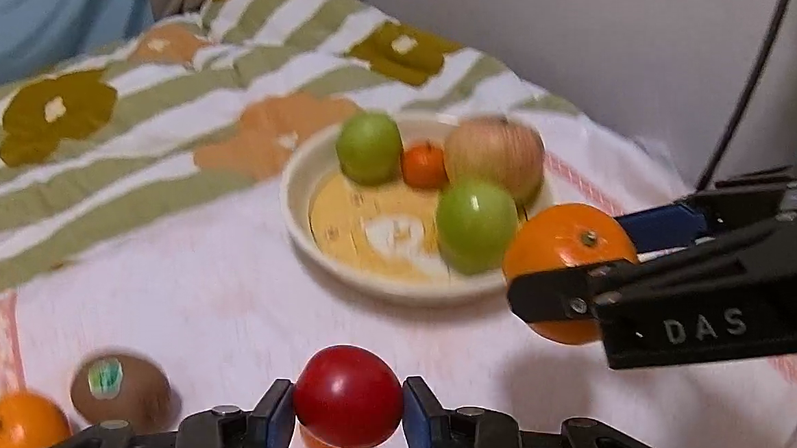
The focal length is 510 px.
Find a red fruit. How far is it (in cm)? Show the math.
Position in the image: (347, 395)
Endpoints: (300, 424), (396, 376)
Span in the image = √((396 − 300)² + (424 − 376)²) = 107 px
Actual span ≈ 3.0 cm
Distance = focal length × actual span / span in the image = 510 × 3.0 / 107 = 14.3 cm
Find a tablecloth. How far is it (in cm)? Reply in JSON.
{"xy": [223, 294], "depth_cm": 33.5}
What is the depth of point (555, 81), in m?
1.039
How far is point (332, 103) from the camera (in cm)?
81.2
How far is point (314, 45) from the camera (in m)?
1.038
